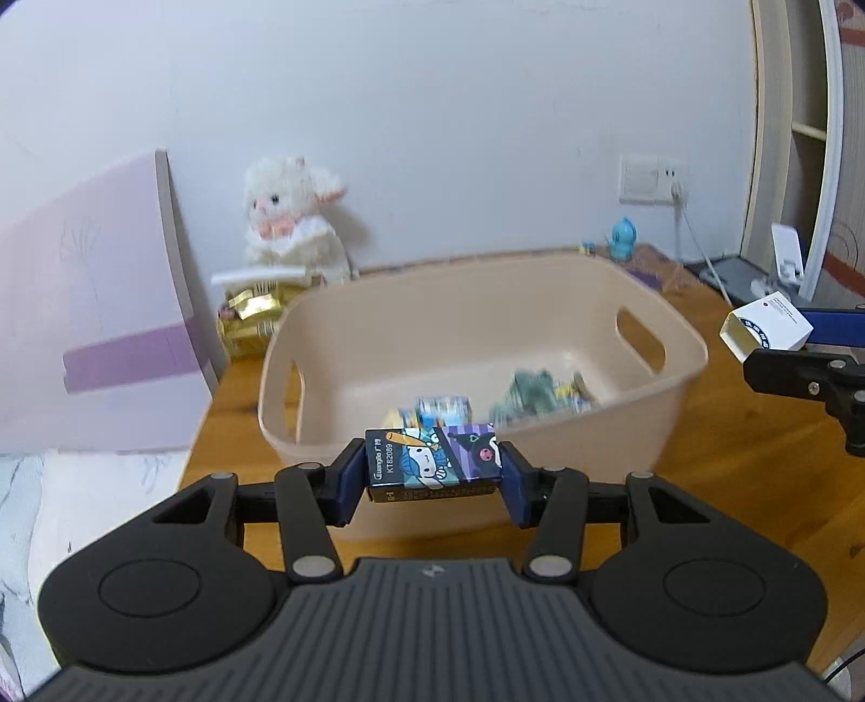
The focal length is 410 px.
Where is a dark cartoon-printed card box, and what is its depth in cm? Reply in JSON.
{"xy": [427, 461], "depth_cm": 13.6}
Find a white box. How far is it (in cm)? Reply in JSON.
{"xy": [767, 323], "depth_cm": 13.5}
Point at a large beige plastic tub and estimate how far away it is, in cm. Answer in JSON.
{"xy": [379, 342], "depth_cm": 38.6}
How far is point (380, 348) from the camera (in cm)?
38.9
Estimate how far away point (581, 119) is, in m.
0.577
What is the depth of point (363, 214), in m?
0.632
